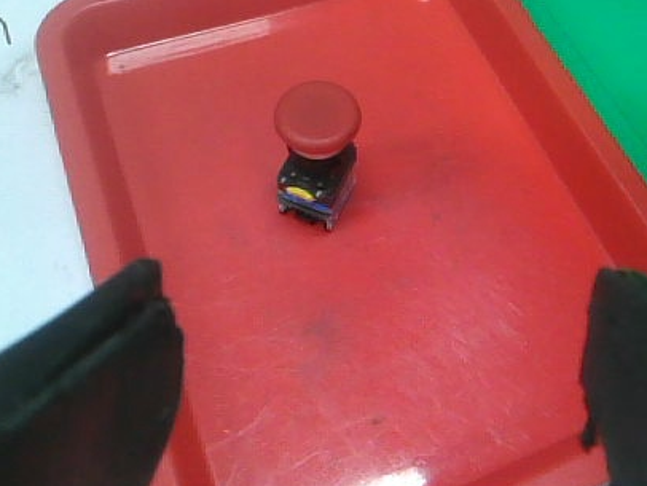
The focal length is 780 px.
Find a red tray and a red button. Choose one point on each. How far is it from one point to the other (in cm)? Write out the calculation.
Red tray: at (383, 399), depth ≈ 34.6 cm
Red button: at (316, 112), depth ≈ 34.1 cm
Gap in the image plane ≈ 13.0 cm
Depth gap = 34.6 - 34.1 = 0.5 cm
Total distance = sqrt(gap in the image plane^2 + depth gap^2) = sqrt(13.0^2 + 0.5^2) = 13.0 cm
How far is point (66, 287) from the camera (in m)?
0.366
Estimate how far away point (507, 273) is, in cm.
38.7
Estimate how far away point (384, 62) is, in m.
0.460
